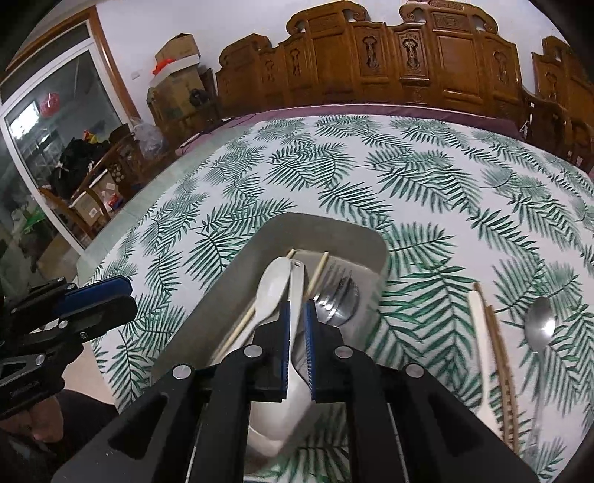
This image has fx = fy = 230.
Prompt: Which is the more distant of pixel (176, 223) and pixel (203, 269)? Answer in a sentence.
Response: I think pixel (176, 223).

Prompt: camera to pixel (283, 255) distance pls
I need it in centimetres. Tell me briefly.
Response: Looks like 25.2 cm.

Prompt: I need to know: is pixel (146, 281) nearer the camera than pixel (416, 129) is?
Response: yes

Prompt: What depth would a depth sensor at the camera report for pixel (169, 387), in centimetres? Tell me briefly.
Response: About 5.5 cm from the camera.

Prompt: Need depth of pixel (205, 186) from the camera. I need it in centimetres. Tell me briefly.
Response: About 47.1 cm from the camera.

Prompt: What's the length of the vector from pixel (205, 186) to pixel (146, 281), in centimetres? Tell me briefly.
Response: About 25.5 cm, straight-line.

